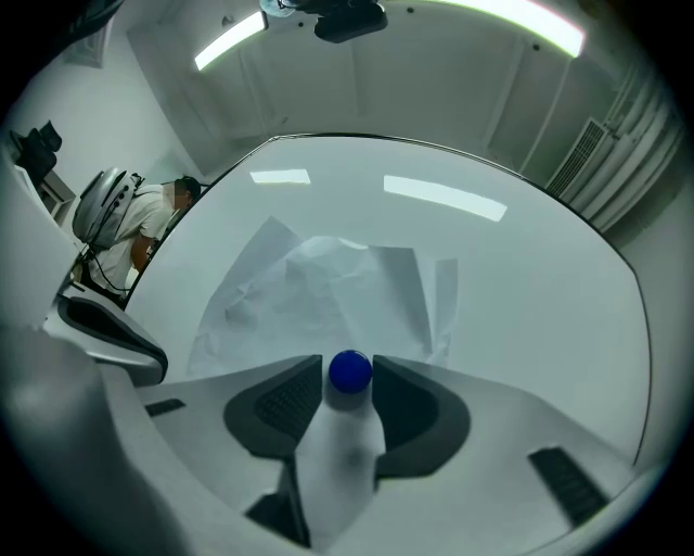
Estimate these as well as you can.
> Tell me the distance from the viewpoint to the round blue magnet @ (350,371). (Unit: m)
0.113 m
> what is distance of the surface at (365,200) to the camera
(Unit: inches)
7.4 in
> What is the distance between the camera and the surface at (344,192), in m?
0.199 m
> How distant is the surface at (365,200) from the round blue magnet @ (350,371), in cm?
18.1 cm
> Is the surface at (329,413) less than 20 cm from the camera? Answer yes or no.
yes
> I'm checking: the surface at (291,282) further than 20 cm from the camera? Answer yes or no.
no
